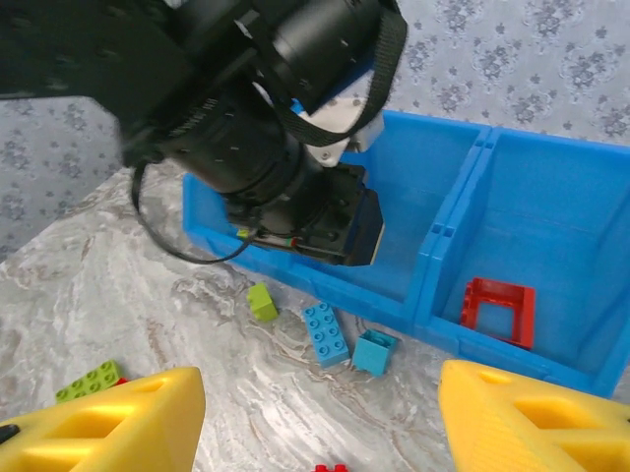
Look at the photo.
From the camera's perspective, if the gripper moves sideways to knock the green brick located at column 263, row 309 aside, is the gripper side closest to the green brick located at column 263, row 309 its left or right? Left.
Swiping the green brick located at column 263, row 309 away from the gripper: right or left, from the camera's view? Left.
